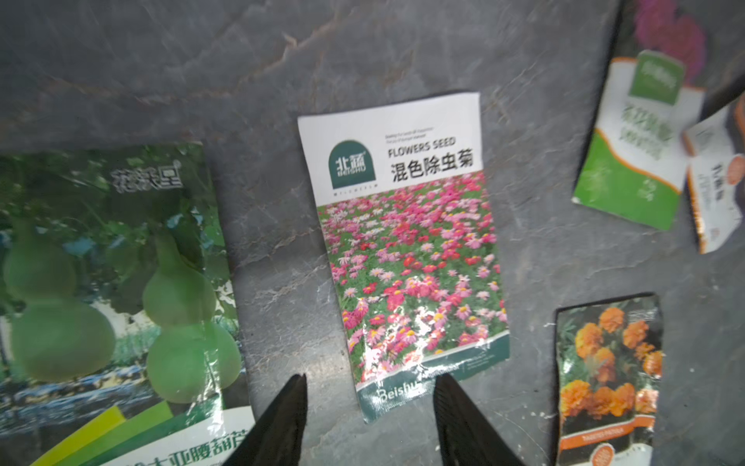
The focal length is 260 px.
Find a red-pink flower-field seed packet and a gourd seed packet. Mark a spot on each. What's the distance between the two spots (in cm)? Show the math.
Red-pink flower-field seed packet: pixel (394, 159), depth ≈ 15.1 cm
Gourd seed packet: pixel (122, 382), depth ≈ 12.7 cm
Difference across the image ≈ 17.3 cm
Depth difference = 15.1 - 12.7 = 2.4 cm
Straight-line distance = √(difference across the image² + depth difference²) = √(17.3² + 2.4²) = 17.5 cm
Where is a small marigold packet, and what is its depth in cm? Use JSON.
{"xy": [609, 334], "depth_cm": 21.5}
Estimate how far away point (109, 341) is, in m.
0.124
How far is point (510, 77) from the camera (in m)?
0.166
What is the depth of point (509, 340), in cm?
19.1
